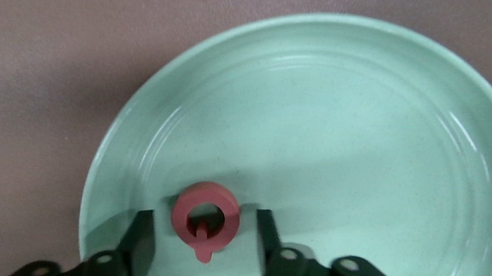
**Question:** From the wrist camera's point of view, how high or low is the mint green plate located at (360, 156) relative to the gripper's aim?
**Answer:** Looks like 3.6 cm up.

**Question:** The mint green plate located at (360, 156) on the left side of the tool?
**Answer:** No

**Question:** Which gripper-frame move puts the fingers right at the pink-red letter located at (203, 218)?
**Answer:** 0.1 cm to the left, 0.3 cm up and 0.1 cm forward to reach the pink-red letter located at (203, 218).

